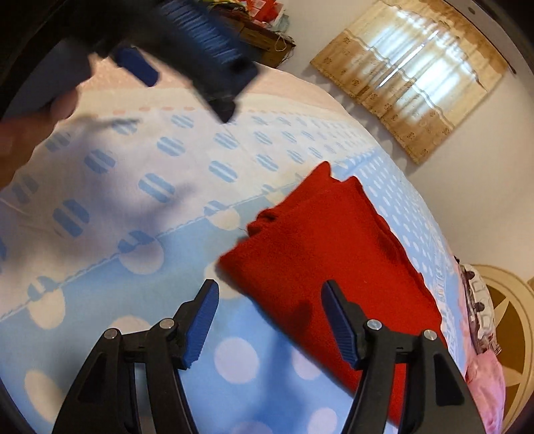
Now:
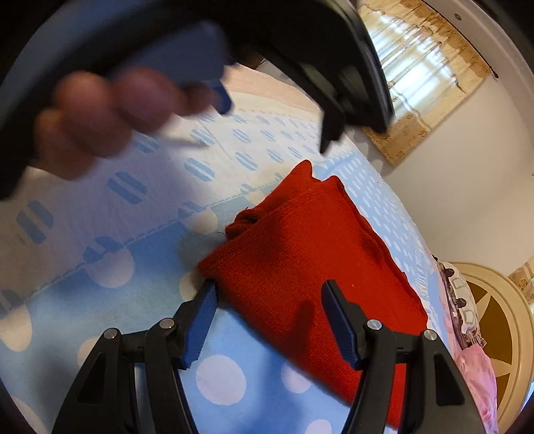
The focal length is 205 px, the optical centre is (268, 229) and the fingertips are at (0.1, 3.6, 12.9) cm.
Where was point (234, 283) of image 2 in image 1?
[252, 275]
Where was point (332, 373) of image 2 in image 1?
[340, 364]
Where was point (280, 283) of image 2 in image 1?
[295, 277]
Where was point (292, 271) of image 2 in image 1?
[306, 266]
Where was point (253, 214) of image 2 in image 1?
[273, 213]
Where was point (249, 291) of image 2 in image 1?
[266, 284]
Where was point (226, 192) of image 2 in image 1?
[248, 192]
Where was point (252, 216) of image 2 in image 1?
[271, 215]
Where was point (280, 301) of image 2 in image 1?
[294, 293]
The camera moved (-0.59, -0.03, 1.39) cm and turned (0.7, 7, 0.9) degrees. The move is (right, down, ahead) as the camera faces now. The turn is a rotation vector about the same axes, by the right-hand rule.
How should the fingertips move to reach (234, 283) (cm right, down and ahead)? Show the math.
Same point in image 1: (252, 275)
Lens distortion: small
With the camera's turn undone = (252, 275) rotated by (-0.7, -7, -0.9) degrees = (227, 279)
Parallax in x = 227 − 234 = -7 px, too small to triangulate
Estimated depth ≈ 11.5 cm
Right of the camera = (x − centre x) × depth ÷ focal length = (234 − 268) × 11.5 ÷ 205 = -1.9 cm
Down from the camera = (y − centre y) × depth ÷ focal length = (283 − 229) × 11.5 ÷ 205 = 3.0 cm
From the fingertips = (right, down, depth) − fingertips = (-1.9, 3.0, 11.5) − (0.1, 3.6, 12.9) = (-2.0, -0.6, -1.4) cm
Would closing now pinch that exact spot? maybe
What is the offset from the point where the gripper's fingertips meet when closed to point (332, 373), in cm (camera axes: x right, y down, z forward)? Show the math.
Same point in image 1: (340, 364)
Lens distortion: large, but it mostly cancels out here
With the camera's turn undone = (340, 364) rotated by (-0.7, -7, -0.9) degrees = (315, 362)
Parallax in x = 315 − 332 = -17 px
Pixels from centre = 315 − 268 = 47 px
Depth = (focal length × move right − pixels from centre × move ahead) ÷ parallax = (205 × (-0.59) − 47 × 1.39) ÷ (-17) = (-120.95 − 65.33) ÷ (-17) = -186.28 ÷ (-17) = 11.0 cm
Right of the camera ≈ 4.3 cm
Down from the camera ≈ 9.8 cm
From the fingertips = (right, down, depth) − fingertips = (4.3, 9.8, 11.0) − (0.1, 3.6, 12.9) = (4.2, 6.2, -1.9) cm
Would closing now pinch that exact spot? no
